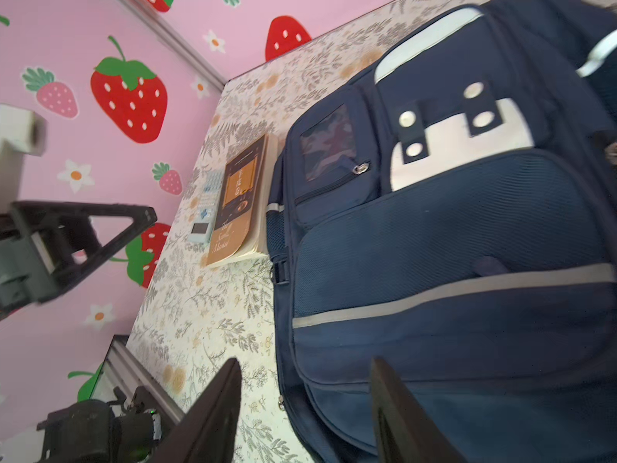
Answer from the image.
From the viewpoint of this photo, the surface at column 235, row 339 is 40.9cm away.
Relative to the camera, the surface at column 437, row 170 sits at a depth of 23.7cm.
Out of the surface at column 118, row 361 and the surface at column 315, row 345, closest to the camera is the surface at column 315, row 345.
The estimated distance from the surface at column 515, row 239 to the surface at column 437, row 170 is 8.8cm.
